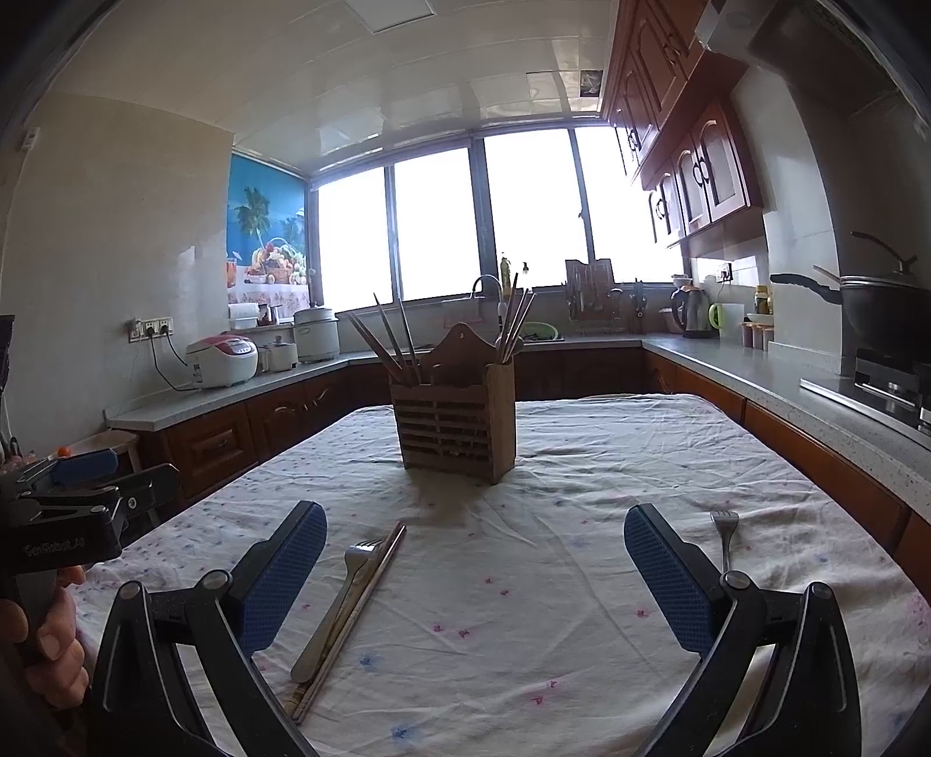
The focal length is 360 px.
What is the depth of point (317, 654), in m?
0.17
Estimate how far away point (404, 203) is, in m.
2.27
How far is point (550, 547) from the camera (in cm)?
28.0
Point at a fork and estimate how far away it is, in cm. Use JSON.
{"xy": [360, 553], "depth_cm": 26.8}
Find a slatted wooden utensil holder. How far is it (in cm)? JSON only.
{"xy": [454, 421], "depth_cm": 42.2}
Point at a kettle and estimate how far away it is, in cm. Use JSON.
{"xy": [690, 303], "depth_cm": 138.0}
